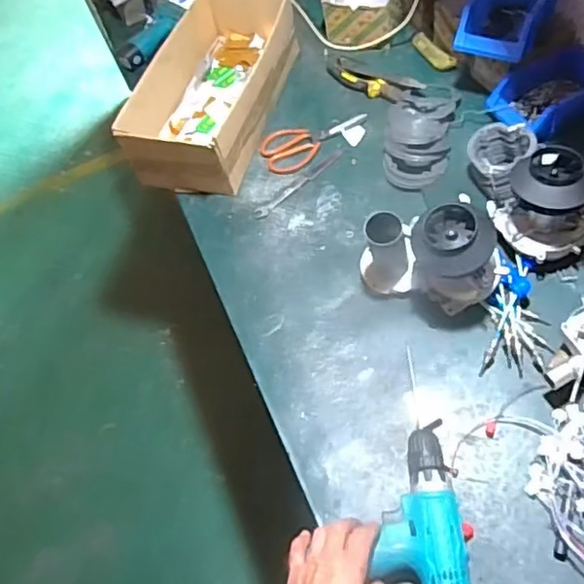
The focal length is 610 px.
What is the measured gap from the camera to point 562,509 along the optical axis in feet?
2.395

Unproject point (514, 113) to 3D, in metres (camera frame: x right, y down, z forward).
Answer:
(0.374, -0.302, 0.993)

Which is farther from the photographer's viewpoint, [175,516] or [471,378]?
[175,516]

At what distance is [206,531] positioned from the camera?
4.971 feet

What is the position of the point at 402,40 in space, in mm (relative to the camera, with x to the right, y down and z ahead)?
(229, -522, 1207)

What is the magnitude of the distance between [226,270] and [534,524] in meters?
0.544

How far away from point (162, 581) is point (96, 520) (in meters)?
0.226

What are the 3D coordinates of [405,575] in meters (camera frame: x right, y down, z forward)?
(0.125, 0.306, 0.705)

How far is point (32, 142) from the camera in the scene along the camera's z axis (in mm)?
2327

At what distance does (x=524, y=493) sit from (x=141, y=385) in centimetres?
124.7

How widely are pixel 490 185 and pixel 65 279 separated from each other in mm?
1483

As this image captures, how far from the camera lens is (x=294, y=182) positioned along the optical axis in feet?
3.495

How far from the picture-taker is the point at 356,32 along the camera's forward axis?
3.915 feet

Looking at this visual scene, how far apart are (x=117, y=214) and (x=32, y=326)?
43.9 cm

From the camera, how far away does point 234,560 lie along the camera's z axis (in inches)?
58.14

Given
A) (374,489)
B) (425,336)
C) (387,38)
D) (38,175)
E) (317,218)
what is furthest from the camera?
(38,175)

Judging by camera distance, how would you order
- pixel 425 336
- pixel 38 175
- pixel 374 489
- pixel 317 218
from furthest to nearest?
pixel 38 175, pixel 317 218, pixel 425 336, pixel 374 489

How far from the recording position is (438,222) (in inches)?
31.56

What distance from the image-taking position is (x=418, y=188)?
1002 mm

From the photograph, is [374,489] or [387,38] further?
[387,38]

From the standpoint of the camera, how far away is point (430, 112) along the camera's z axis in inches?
41.34

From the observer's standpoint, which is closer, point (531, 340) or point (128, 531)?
point (531, 340)

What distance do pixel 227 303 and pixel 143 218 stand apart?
114.2 centimetres
